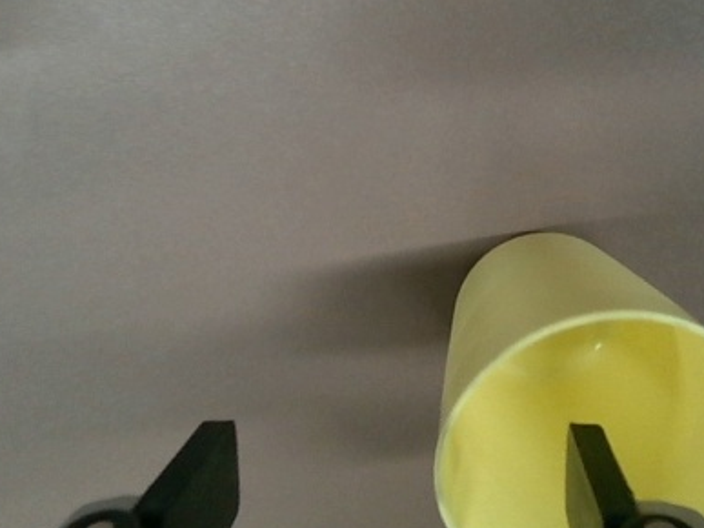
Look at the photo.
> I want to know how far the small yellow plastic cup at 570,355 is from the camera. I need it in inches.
About 9.3 inches
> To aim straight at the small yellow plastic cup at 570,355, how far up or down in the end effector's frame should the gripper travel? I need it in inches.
Up by 0.3 inches
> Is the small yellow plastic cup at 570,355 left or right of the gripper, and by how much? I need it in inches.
Right by 2.1 inches
